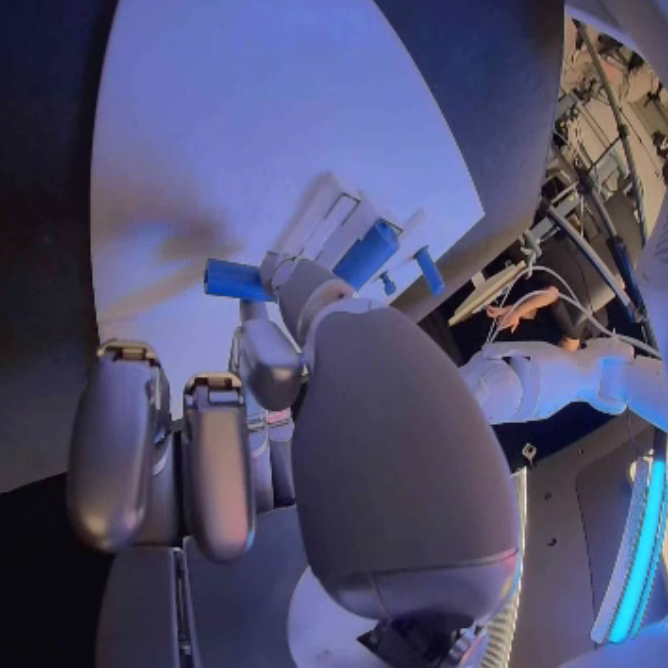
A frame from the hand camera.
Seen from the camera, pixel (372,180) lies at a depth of 153 mm.
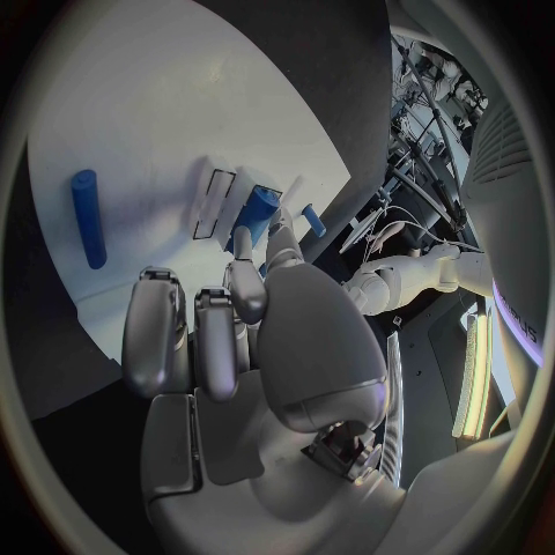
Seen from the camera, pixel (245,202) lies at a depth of 122 mm.
